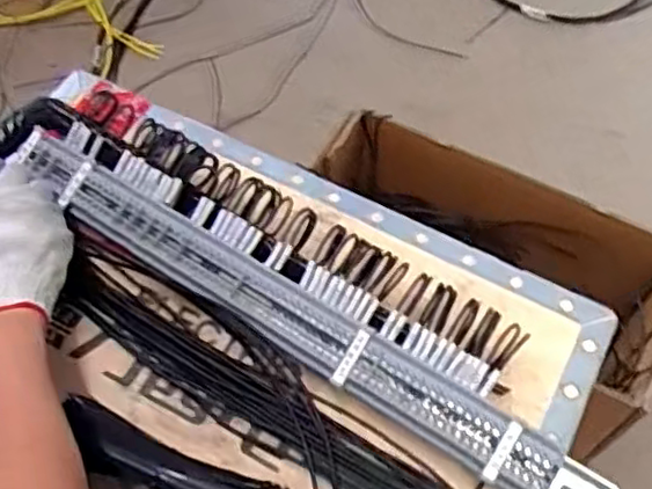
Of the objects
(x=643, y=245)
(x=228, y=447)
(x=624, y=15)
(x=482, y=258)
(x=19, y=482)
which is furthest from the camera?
(x=624, y=15)

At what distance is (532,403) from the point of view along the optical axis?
531mm

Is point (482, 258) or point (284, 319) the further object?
point (482, 258)

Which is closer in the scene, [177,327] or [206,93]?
[177,327]

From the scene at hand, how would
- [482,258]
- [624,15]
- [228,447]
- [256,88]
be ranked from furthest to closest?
[624,15] > [256,88] > [482,258] > [228,447]

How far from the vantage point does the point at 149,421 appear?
1.717 ft

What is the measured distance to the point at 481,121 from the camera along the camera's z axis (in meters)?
1.191

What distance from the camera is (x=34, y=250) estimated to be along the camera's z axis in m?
0.499

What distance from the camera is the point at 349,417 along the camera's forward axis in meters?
0.529

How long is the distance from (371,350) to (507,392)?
0.357 ft

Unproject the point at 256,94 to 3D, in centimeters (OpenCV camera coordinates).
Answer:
(-11.1, -23.9, 119.9)

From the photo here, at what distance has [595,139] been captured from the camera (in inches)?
46.30

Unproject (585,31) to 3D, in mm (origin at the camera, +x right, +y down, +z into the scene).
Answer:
(441, -362, 1292)

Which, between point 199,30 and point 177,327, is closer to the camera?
point 177,327

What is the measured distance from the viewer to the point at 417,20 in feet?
4.197

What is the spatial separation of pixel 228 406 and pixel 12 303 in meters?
0.159

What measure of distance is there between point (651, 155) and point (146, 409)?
36.37 inches

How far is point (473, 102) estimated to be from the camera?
1204 mm

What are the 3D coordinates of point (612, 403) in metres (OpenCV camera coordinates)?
(0.262, 0.146, 0.704)

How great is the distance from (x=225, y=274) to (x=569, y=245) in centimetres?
46.9

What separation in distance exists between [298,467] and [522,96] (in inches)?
34.26

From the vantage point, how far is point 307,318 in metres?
0.513

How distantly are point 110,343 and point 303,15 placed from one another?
86.7 cm
